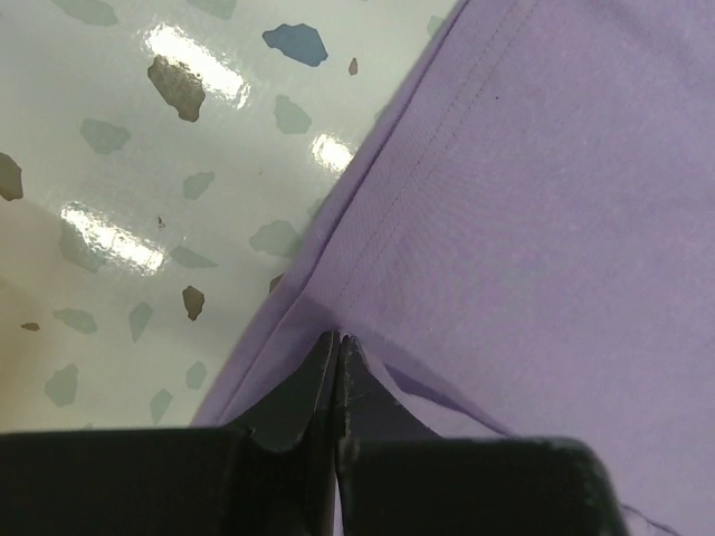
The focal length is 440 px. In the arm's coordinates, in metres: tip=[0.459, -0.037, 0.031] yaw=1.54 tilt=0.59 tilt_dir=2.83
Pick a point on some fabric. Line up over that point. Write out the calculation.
Fabric: at (509, 246)
Where the gripper would land: (333, 323)
Gap right in the image ≈ 0.070 m
Gap up in the image ≈ 0.027 m
Image right, in the arm's axes = (cos(yaw), sin(yaw)) = (cos(1.54), sin(1.54)) = (0.031, 1.000)
Image up, in the arm's axes = (-sin(yaw), cos(yaw)) = (-1.000, 0.031)
Move = gap right · image right + gap up · image up = 0.070 · (0.031, 1.000) + 0.027 · (-1.000, 0.031) = (-0.025, 0.071) m
Target = tip + move = (0.459, -0.037) + (-0.025, 0.071) = (0.434, 0.034) m
Length of the move = √((-0.025)² + 0.071²) = 0.075 m
Lined up before moving (within 0.02 m)? 0.075 ≥ 0.02, so no
